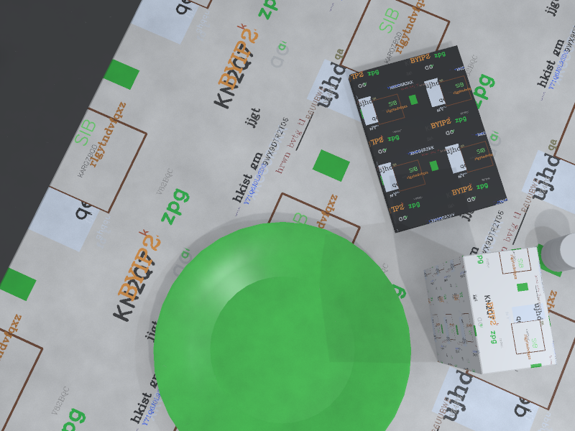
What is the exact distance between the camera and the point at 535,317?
583mm

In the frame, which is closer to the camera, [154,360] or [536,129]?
[154,360]

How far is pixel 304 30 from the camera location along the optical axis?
2.621ft

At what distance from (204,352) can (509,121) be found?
0.401 metres

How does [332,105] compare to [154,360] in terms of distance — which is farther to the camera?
[332,105]

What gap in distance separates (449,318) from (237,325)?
0.704 feet

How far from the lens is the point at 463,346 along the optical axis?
62.6 cm

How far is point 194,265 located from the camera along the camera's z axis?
741mm

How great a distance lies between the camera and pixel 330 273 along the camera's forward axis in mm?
753

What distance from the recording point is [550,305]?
0.757 metres

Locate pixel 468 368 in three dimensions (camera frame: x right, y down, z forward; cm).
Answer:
(15.2, 12.8, 62.1)

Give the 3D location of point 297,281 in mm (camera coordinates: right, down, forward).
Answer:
(10, 67, 757)

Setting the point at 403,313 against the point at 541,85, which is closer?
the point at 403,313

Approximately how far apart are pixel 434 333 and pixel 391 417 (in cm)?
9.5

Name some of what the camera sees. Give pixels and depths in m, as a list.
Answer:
- box [491,312]: 0.584 m
- book [427,138]: 0.766 m

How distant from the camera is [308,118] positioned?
0.785 meters

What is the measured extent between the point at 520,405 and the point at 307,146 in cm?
34.2

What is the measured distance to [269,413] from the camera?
738 millimetres
